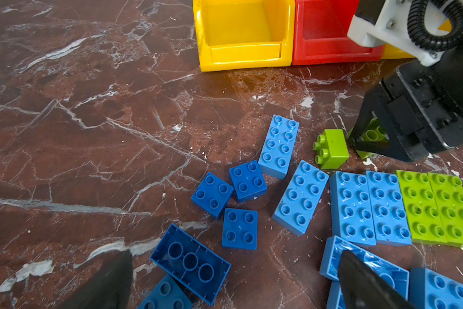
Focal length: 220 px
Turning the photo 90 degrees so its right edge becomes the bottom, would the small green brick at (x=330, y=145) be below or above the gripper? below
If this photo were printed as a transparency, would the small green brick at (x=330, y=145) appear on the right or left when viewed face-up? right
